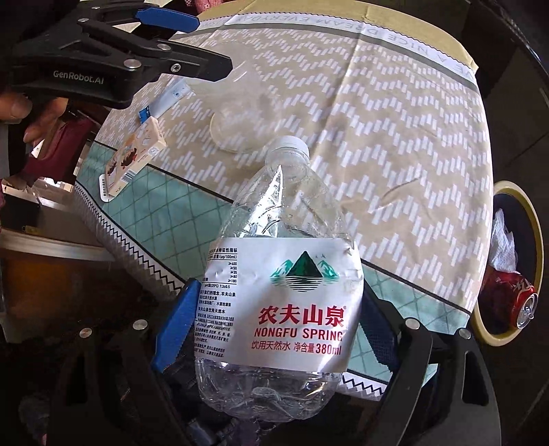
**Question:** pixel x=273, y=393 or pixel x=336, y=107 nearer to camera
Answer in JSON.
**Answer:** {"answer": "pixel x=273, y=393"}

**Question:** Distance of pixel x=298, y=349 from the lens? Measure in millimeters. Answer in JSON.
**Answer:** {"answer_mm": 76}

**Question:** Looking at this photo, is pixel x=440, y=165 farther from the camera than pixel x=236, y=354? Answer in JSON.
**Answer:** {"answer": true}

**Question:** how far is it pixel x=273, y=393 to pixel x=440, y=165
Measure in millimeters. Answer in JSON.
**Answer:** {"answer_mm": 222}

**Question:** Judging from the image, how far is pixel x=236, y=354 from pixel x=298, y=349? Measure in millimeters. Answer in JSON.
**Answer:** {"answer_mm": 27}

